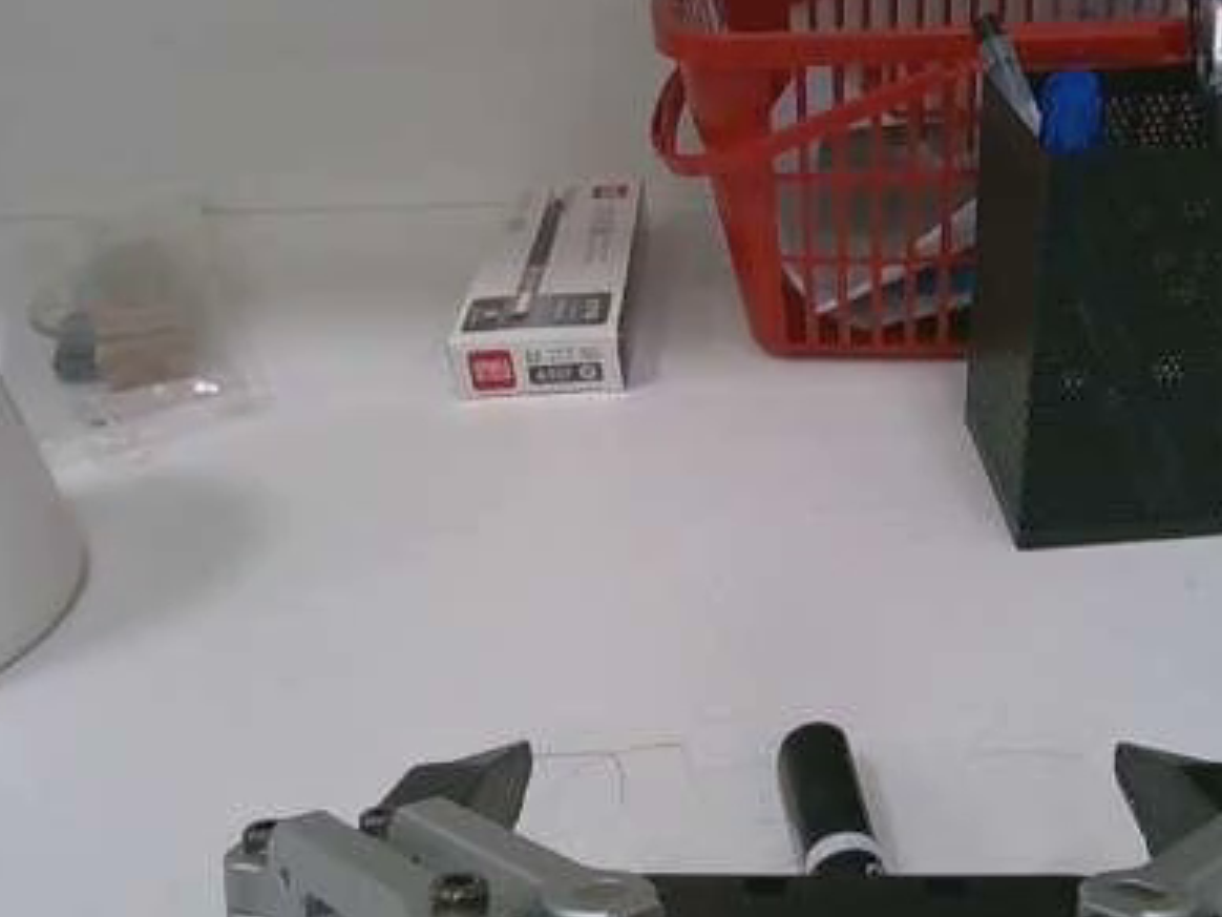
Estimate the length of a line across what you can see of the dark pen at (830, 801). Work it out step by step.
Actual size ≈ 1.7 cm
Edges: (784, 814), (863, 792)
Size in pixels = √((863 − 784)² + (814 − 792)²) = 82 px
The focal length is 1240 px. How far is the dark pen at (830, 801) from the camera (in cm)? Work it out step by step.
Distance = focal length × actual size / size in pixels = 1240 × 1.7 / 82 = 25.7 cm
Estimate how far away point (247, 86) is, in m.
0.545
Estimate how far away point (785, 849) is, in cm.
25.4
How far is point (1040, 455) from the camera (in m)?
0.317
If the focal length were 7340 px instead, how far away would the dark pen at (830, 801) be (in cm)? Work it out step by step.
Distance = focal length × actual size / size in pixels = 7340 × 1.7 / 82 = 152.2 cm
